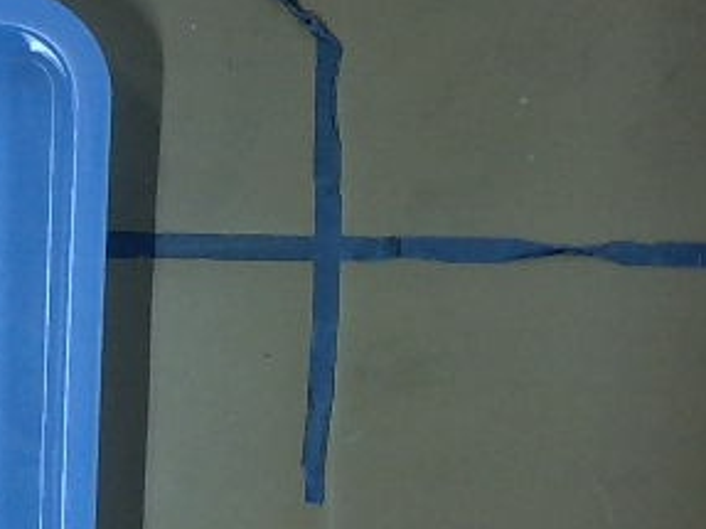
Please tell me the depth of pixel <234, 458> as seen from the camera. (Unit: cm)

44.6 centimeters

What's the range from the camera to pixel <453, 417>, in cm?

44.8 centimeters

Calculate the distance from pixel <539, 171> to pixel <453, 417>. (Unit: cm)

10.1 centimeters

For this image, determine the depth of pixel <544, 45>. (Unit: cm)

42.2 centimeters

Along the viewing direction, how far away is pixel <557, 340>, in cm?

44.5 centimeters

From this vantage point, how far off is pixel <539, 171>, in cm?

43.1 centimeters

